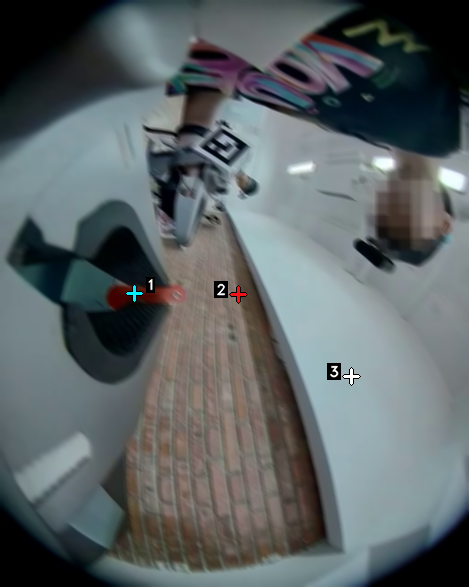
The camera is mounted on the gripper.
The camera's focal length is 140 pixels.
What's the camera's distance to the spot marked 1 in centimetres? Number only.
8.3
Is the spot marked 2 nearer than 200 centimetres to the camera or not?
yep
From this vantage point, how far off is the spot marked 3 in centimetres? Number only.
45.0
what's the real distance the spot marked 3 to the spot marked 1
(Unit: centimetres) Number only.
77.5
